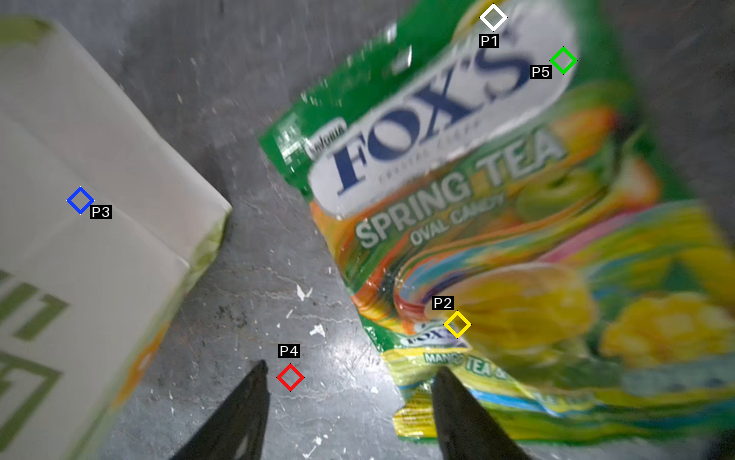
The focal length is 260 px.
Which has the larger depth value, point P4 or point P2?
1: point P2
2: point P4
2
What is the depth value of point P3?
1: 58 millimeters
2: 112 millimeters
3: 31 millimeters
2
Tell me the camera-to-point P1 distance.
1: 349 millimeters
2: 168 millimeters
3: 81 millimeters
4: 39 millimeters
3
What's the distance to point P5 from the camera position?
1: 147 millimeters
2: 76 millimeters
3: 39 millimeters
2
